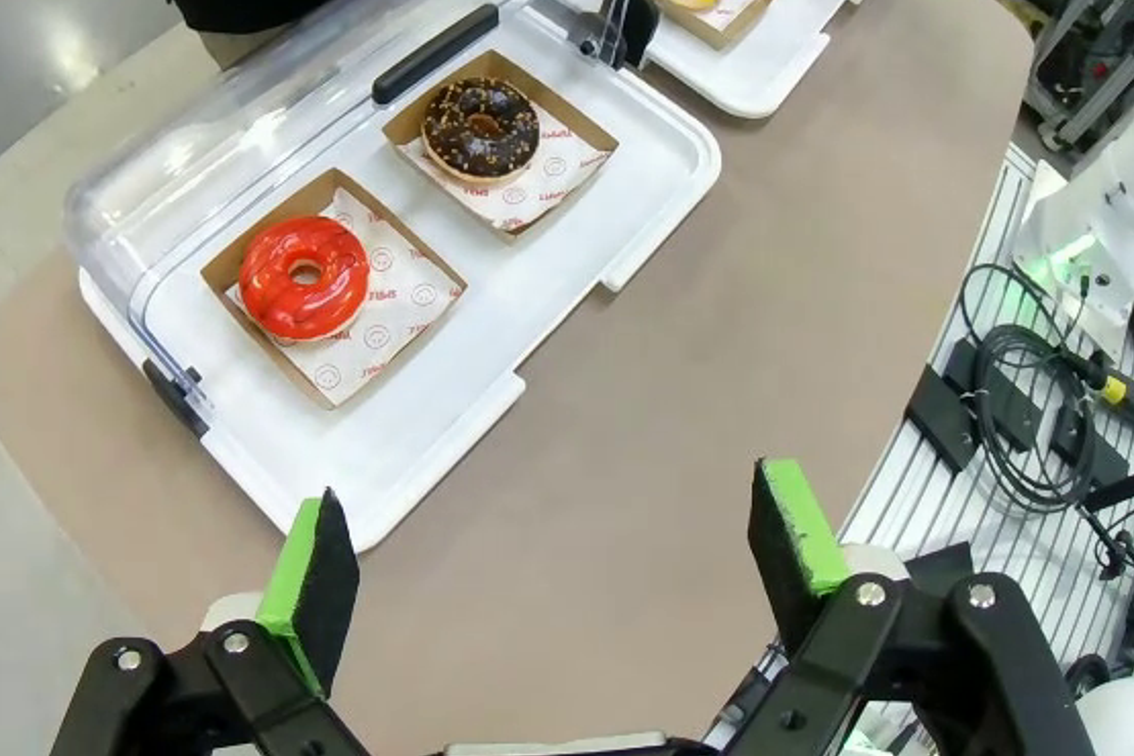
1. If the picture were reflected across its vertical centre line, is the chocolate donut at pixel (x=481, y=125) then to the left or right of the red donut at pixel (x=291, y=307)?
left
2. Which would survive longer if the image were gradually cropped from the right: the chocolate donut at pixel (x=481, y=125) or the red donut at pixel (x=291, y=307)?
the red donut
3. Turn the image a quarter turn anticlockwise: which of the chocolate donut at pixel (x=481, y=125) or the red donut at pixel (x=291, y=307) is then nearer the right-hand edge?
the red donut
